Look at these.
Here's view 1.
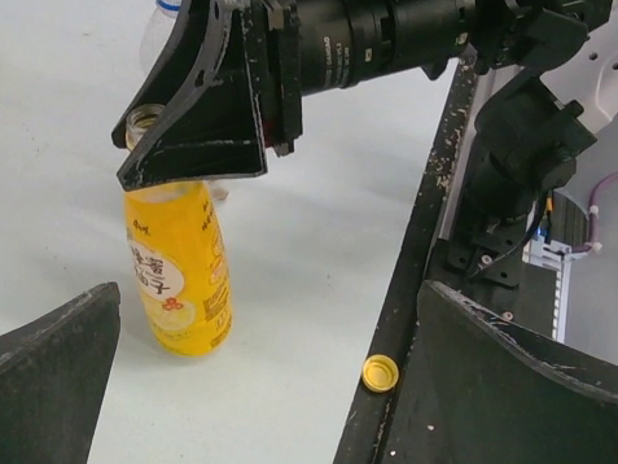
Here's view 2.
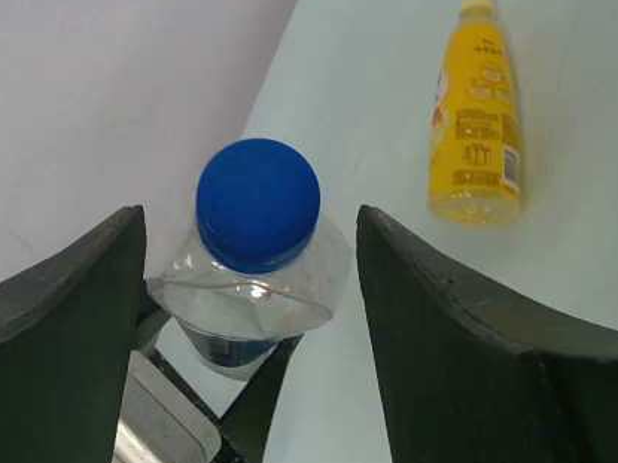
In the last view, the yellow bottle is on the right.
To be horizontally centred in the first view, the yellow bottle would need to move right.
